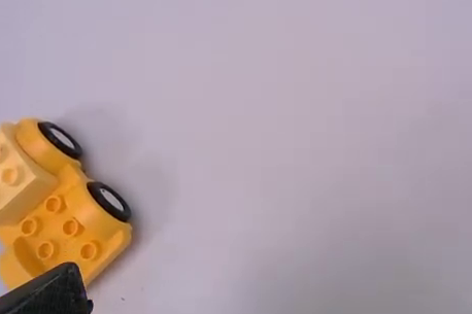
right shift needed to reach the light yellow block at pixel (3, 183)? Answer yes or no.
no
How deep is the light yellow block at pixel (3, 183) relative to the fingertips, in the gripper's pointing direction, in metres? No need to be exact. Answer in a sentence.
Looking down the gripper's axis, the fingertips are behind the light yellow block at pixel (3, 183) by 0.09 metres.
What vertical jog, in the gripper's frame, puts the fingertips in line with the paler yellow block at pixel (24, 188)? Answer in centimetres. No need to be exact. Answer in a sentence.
In gripper coordinates, the vertical correction needed to align with the paler yellow block at pixel (24, 188) is 3 centimetres down.
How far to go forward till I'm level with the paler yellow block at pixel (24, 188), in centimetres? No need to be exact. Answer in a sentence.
The approach depth from the fingertips to the paler yellow block at pixel (24, 188) is about 9 centimetres.
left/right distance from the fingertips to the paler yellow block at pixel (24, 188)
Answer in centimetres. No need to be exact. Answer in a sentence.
The lateral shift required before the jaws line up with the paler yellow block at pixel (24, 188) is 12 centimetres to the left.
